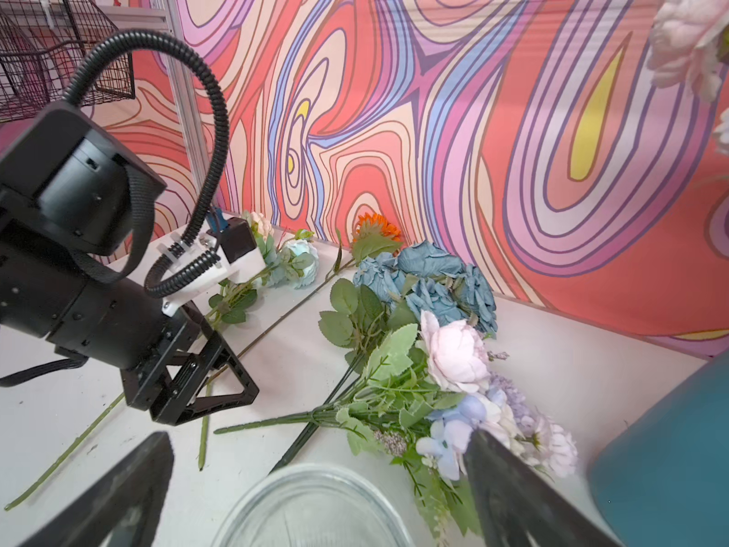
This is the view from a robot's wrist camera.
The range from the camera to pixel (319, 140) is 58.8 centimeters.
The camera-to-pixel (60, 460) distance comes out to 26.5 centimeters.
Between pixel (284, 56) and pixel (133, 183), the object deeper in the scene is pixel (284, 56).
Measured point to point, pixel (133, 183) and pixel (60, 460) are 30.1 centimeters apart.
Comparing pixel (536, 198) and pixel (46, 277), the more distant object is pixel (536, 198).
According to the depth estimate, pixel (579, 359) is 44.1 centimeters from the camera.
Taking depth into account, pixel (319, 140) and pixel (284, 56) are 15.0 centimeters apart.
